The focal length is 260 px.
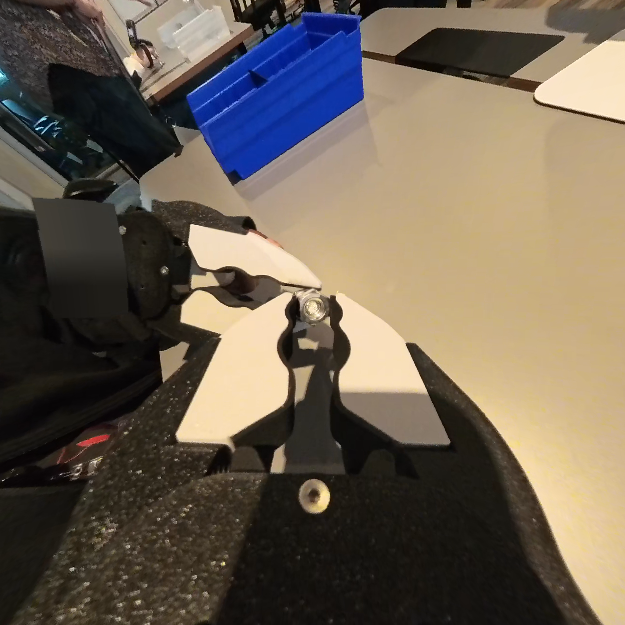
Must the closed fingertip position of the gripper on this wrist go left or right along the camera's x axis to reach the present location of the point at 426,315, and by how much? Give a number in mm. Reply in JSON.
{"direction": "right", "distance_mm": 105}

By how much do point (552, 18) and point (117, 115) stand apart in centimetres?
153.9

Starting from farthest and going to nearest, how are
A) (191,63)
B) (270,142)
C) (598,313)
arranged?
(191,63)
(270,142)
(598,313)

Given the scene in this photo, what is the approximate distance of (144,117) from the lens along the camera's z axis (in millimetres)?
1257

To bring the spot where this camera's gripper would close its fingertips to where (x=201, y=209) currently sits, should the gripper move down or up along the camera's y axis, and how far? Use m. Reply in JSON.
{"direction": "up", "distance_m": 0.055}

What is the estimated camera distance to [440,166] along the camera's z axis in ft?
1.07

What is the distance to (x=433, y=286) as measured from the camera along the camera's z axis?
252 mm

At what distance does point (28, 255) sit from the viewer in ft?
0.41

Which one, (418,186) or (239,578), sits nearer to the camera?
(239,578)

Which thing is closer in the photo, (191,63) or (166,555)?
(166,555)

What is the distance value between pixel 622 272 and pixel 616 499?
16.2cm

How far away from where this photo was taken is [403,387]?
0.07 m

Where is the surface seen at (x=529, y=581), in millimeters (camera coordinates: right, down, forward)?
(32, 40, 39)

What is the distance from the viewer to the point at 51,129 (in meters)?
3.39

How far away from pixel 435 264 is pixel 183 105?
1.91 metres

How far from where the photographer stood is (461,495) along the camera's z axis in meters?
0.05

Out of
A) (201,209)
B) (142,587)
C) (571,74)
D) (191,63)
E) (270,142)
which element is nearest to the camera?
(142,587)

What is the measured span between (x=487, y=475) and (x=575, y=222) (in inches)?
11.43

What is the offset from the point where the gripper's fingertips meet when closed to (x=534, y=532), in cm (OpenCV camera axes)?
(4.1, 5.0, -9.6)

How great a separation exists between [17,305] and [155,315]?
6.6 centimetres

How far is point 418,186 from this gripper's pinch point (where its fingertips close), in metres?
0.27

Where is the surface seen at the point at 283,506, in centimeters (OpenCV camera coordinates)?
(-0.5, 3.5, 4.7)

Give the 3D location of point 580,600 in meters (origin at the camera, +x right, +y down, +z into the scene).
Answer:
(0.042, 0.045, 0.041)

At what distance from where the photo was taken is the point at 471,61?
1.347ft

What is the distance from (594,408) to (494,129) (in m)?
0.33

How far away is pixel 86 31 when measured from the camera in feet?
3.29

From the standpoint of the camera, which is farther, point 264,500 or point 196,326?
point 196,326
